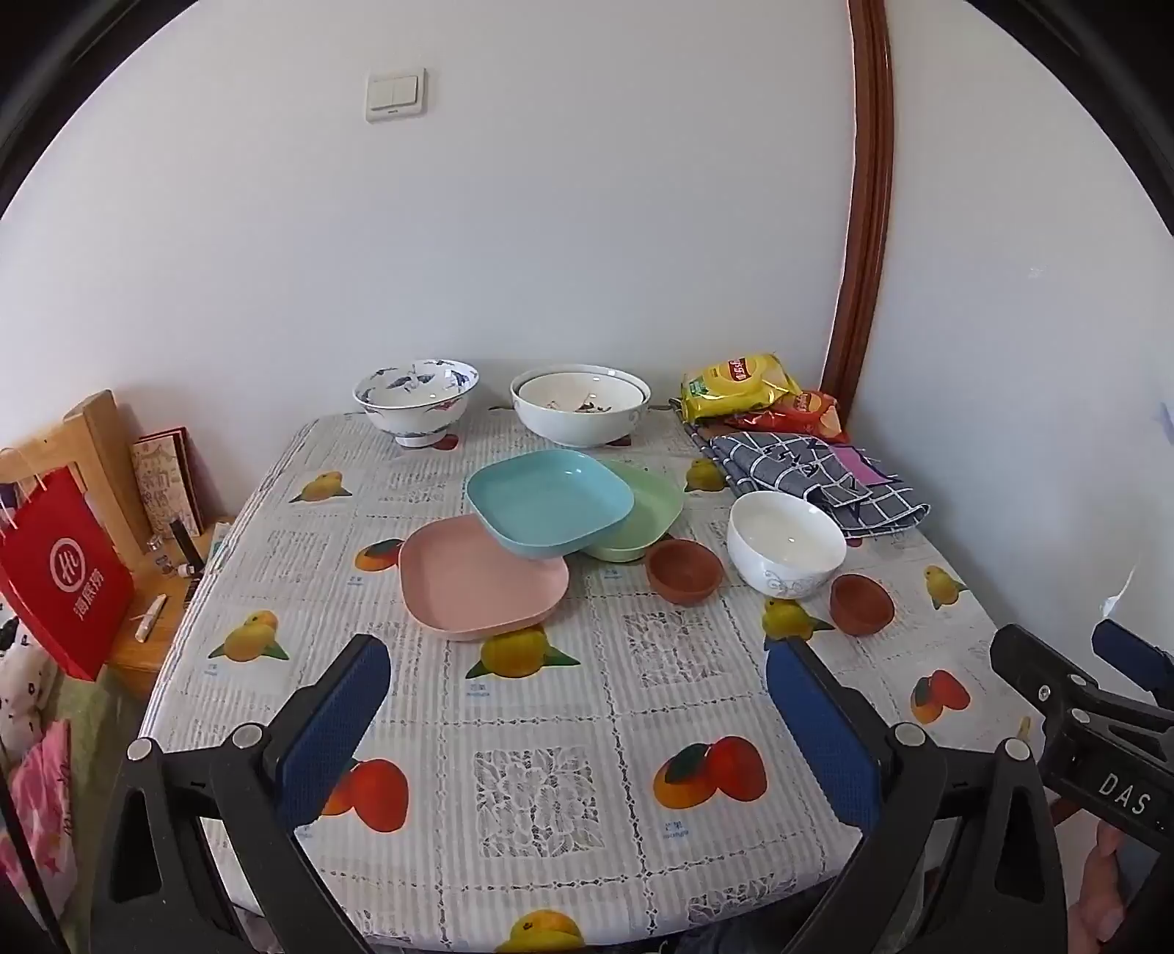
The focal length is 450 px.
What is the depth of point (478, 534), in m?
0.43
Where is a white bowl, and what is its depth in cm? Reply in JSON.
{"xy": [784, 544], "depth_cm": 43.2}
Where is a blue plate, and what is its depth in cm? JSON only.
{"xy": [544, 505], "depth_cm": 44.1}
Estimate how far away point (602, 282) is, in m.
0.65
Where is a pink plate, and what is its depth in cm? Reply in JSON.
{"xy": [467, 588], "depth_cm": 39.1}
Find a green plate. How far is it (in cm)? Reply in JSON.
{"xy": [658, 505], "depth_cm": 49.2}
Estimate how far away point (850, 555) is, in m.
0.46
